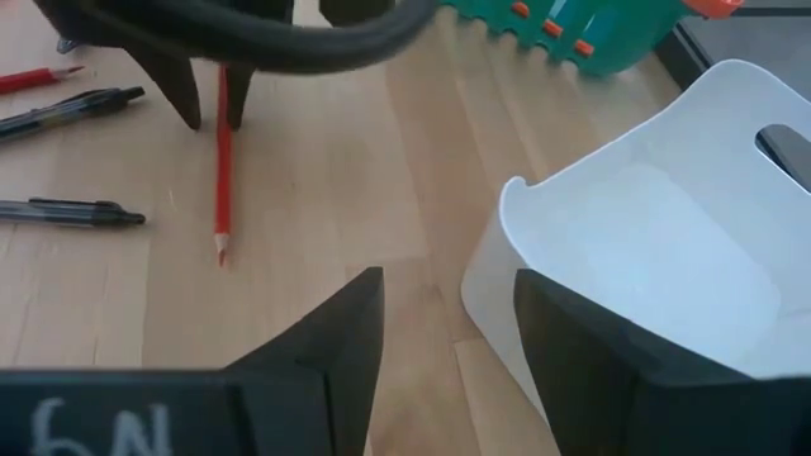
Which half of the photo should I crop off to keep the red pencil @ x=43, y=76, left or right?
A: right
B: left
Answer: A
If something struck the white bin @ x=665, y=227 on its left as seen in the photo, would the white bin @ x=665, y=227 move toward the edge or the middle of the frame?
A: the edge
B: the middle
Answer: A
